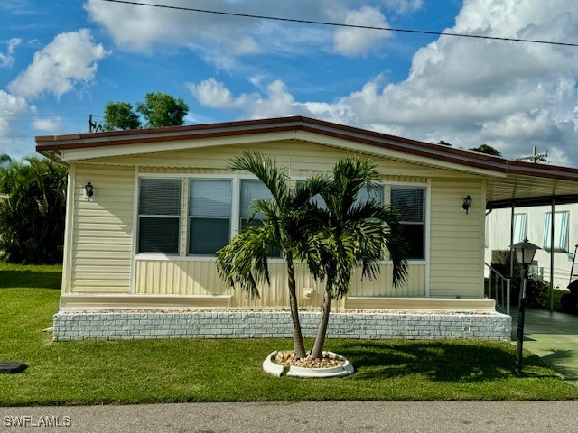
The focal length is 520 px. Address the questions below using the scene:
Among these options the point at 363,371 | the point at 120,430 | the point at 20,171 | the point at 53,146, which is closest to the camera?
the point at 120,430

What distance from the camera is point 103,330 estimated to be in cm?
751

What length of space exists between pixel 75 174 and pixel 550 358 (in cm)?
755

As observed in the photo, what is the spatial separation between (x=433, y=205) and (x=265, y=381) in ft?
14.4

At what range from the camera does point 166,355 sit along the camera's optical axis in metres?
6.80

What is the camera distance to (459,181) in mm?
8695

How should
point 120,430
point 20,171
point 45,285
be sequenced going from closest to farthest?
1. point 120,430
2. point 45,285
3. point 20,171

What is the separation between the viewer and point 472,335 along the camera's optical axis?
8.05 m

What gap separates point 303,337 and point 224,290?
148 cm

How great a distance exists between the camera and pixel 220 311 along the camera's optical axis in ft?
25.9

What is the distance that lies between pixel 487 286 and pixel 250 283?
1086cm

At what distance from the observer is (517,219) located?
814 inches

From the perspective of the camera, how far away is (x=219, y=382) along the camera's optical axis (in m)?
5.80

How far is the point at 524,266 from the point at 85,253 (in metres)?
6.33

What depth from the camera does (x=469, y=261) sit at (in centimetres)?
872

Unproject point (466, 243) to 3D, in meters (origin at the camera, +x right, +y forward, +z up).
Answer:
(2.97, 8.71, -0.45)

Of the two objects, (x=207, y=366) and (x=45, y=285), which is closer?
(x=207, y=366)

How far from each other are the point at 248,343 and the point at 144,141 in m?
3.37

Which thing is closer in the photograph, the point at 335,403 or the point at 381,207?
the point at 335,403

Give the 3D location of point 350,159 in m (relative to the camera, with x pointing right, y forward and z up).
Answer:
(0.74, 6.25, 0.69)

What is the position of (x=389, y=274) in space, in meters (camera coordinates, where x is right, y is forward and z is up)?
(1.67, 8.64, -0.97)

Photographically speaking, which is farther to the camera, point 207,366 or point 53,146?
point 53,146

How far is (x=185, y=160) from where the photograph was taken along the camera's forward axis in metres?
8.21
